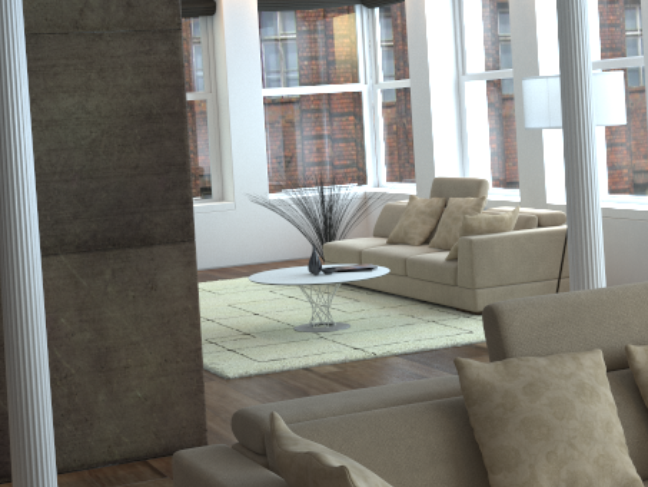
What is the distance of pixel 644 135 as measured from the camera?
1025 cm

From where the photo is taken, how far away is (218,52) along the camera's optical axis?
13.4 meters

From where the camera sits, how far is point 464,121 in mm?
12647

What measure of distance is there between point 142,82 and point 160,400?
1495 mm

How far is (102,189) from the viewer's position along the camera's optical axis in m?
5.82

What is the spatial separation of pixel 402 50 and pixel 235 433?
402 inches

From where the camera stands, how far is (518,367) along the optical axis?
152 inches

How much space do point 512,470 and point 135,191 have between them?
9.04 ft

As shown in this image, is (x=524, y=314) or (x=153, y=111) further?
(x=153, y=111)

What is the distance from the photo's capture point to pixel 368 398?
12.9ft

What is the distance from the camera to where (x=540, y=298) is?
4.11 m

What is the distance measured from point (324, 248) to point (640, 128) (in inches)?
119

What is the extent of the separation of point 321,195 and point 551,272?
3299 millimetres

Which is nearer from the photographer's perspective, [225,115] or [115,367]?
[115,367]

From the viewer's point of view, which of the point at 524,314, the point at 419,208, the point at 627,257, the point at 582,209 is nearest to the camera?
the point at 524,314

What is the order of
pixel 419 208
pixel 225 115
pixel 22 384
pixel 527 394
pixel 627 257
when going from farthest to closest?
pixel 225 115 → pixel 419 208 → pixel 627 257 → pixel 22 384 → pixel 527 394

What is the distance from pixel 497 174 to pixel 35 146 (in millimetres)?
7203

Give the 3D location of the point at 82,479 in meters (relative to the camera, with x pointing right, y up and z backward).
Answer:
(-1.09, -1.05, -5.74)

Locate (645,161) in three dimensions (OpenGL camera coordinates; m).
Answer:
(2.56, 0.66, -10.27)

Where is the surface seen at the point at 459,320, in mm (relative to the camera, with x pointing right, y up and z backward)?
(971, -543, -9261)

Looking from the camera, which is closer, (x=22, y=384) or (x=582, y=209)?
(x=22, y=384)

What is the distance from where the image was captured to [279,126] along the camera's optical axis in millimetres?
13885

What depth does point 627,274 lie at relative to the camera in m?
10.1
